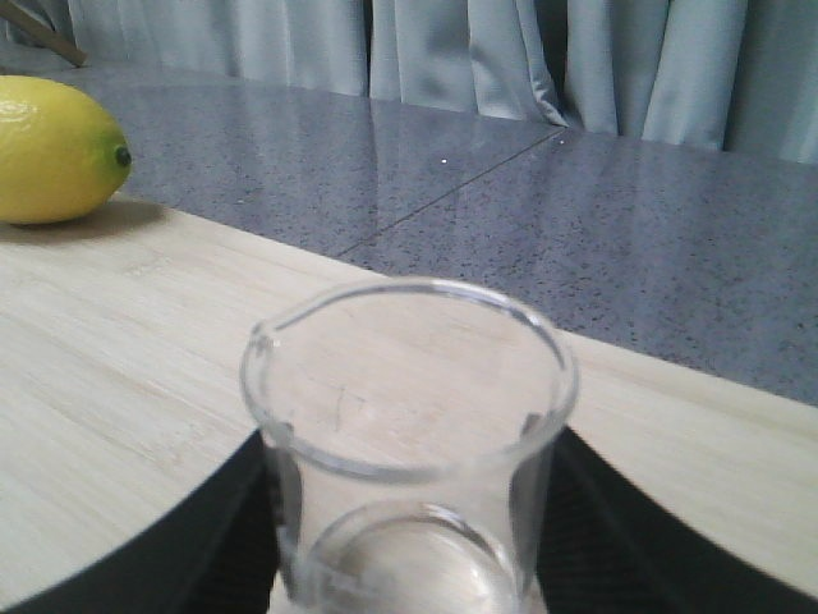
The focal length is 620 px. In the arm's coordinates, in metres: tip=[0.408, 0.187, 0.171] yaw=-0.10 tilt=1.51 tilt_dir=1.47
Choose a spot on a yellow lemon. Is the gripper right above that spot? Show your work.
Yellow lemon: pixel (64, 147)
Where the gripper would land: (417, 571)
Error right in the image ≈ -0.138 m
Error up in the image ≈ 0.163 m
Image right, in the arm's axes = (cos(yaw), sin(yaw)) = (cos(-0.10), sin(-0.10)) = (0.995, -0.100)
Image up, in the arm's axes = (-sin(yaw), cos(yaw)) = (0.100, 0.995)
Move = error right × image right + error up × image up = -0.138 × (0.995, -0.100) + 0.163 × (0.100, 0.995) = (-0.121, 0.176) m
Target = tip + move = (0.408, 0.187) + (-0.121, 0.176) = (0.287, 0.363) m
Distance to move = √((-0.121)² + 0.176²) = 0.214 m
Lined up (within 0.02 m)? 0.214 ≥ 0.02, so no
